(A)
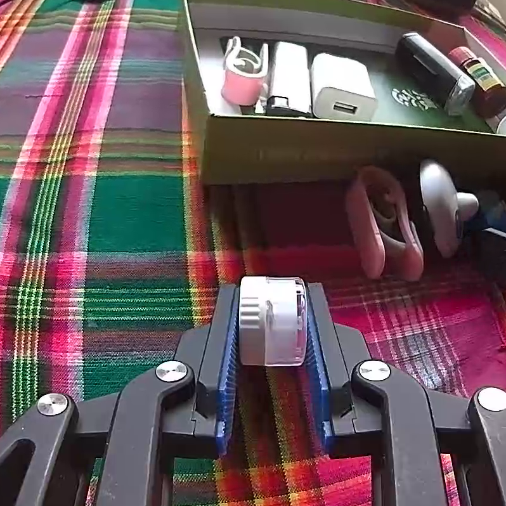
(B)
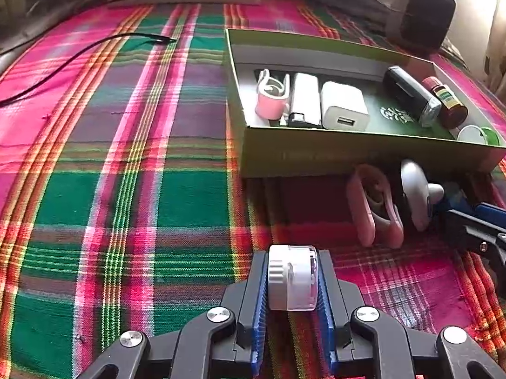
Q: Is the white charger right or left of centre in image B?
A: Right.
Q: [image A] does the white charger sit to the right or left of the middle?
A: Right.
